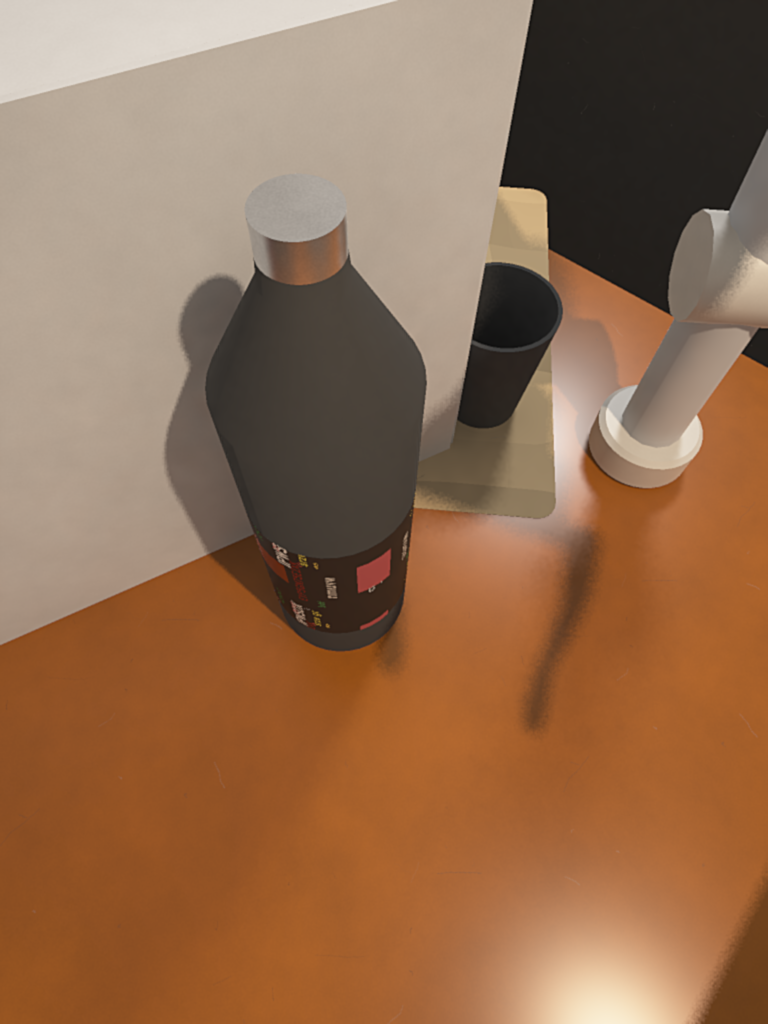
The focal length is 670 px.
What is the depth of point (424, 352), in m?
0.408
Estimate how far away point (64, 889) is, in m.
0.384
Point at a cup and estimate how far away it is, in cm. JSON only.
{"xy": [507, 324], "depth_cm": 51.5}
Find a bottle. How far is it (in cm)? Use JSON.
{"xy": [320, 418], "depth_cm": 23.4}
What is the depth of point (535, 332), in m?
0.497
